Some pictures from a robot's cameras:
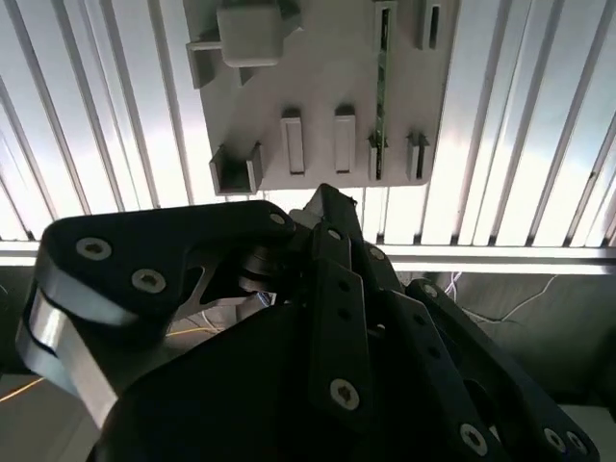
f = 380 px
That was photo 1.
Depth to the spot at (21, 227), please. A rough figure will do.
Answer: 425mm
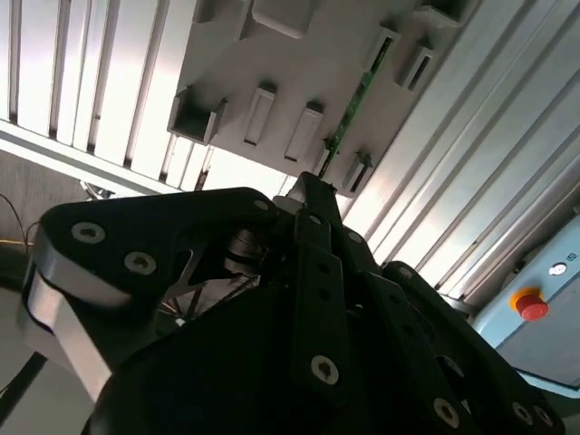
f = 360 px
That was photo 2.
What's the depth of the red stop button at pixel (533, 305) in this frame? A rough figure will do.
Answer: 385mm
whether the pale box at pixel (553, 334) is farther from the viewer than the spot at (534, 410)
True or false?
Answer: true
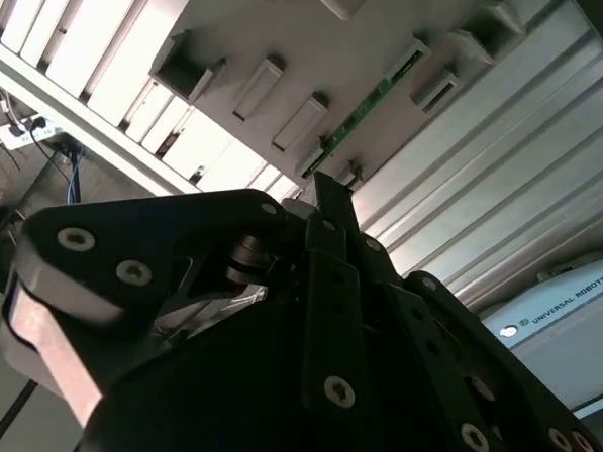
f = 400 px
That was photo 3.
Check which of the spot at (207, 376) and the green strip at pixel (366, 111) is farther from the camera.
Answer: the green strip at pixel (366, 111)
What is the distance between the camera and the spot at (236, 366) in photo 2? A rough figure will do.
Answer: 67mm
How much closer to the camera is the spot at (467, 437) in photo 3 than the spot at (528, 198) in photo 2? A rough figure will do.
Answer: 314mm
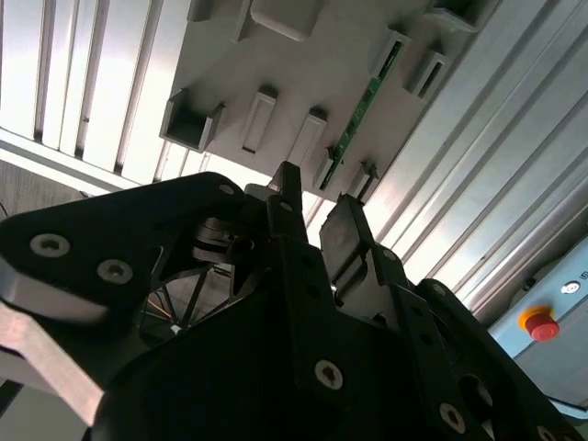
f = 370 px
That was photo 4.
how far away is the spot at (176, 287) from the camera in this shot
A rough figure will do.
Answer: 1520mm
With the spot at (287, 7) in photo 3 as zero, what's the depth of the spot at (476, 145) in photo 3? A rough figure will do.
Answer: 59mm
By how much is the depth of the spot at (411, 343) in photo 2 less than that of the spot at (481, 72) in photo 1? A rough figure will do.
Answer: 236mm
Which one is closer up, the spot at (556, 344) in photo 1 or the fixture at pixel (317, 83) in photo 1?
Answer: the fixture at pixel (317, 83) in photo 1
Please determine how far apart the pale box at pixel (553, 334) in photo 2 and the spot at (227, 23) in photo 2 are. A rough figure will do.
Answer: 513mm
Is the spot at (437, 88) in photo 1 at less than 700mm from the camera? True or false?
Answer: true
